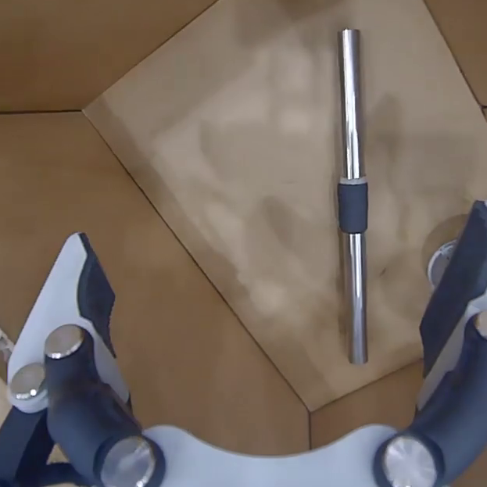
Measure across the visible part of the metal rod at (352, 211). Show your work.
Physical size ≈ 23.2 cm
Edges: (352, 29), (352, 363)
Size in pixels = 363 − 29 = 334 px
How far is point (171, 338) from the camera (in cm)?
20.4
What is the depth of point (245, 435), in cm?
21.5
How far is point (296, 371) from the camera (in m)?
0.294
